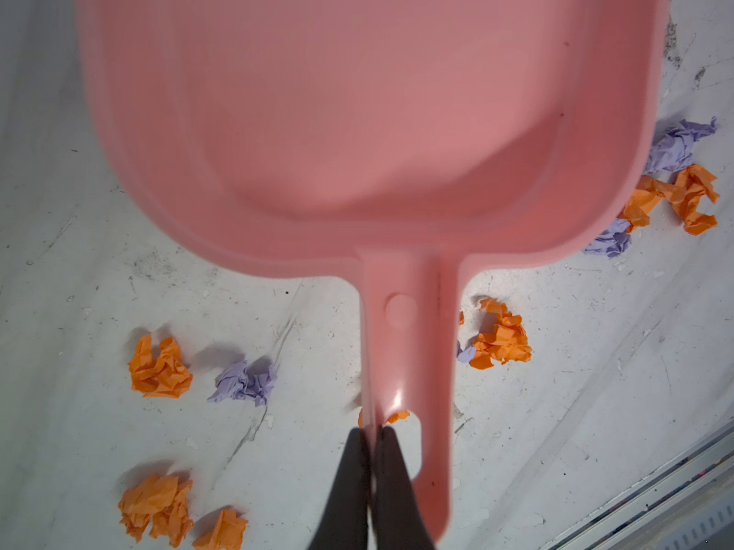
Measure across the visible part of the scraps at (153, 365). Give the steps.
Physical size ≈ 3.4 cm
Endpoints: (128, 364), (187, 367)
Size in pixels = √((187 − 128)² + (367 − 364)²) = 59 px
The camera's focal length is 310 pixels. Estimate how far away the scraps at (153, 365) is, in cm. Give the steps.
Distance = focal length × physical size / size in pixels = 310 × 3.4 / 59 = 17.9 cm
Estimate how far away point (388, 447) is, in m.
0.084
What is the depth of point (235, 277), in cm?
19.8
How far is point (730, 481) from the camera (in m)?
0.321
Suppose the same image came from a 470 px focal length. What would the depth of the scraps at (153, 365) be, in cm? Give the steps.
Distance = focal length × physical size / size in pixels = 470 × 3.4 / 59 = 27.1 cm
